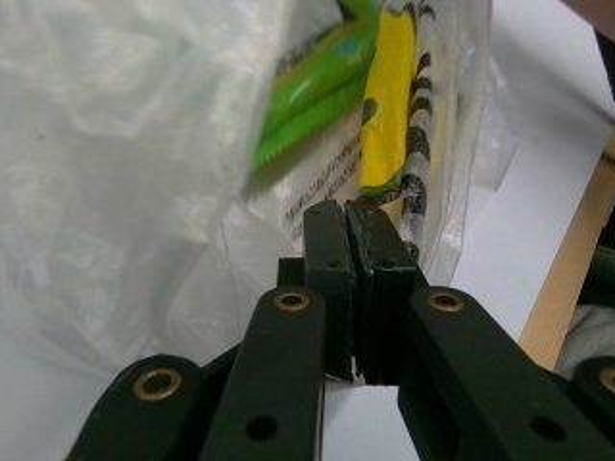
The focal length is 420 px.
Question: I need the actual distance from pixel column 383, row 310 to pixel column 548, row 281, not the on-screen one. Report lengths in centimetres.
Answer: 16.6 cm

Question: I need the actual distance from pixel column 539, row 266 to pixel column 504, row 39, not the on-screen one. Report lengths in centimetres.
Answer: 15.5 cm

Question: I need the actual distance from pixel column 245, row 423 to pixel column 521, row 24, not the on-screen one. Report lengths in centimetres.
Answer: 32.5 cm

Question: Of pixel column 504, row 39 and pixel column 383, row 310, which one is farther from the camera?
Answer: pixel column 504, row 39

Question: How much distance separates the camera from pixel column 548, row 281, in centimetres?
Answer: 20.7 cm

